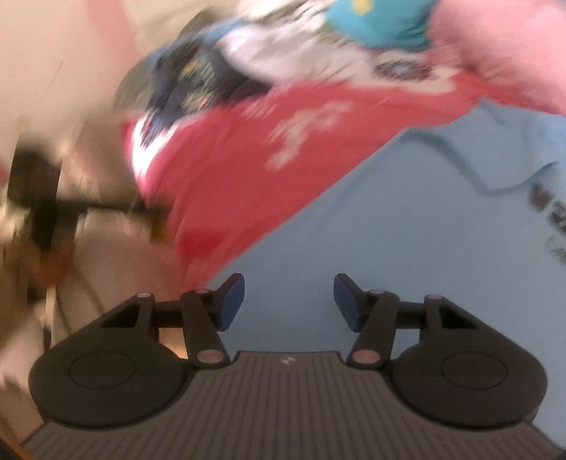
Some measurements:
Prompt: Report the point-to-point distance between pixel (452, 62) and the light blue shirt at (407, 248).
Response: 18.5 inches

Prompt: i need the depth for the light blue shirt at (407, 248)
Response: 7.3 inches

Prompt: Is it pixel (436, 212) or pixel (358, 296) that's closer to the camera?
Response: Pixel (358, 296)

Prompt: So how far away from us is pixel (452, 62) in this picture?
Response: 15.4 inches

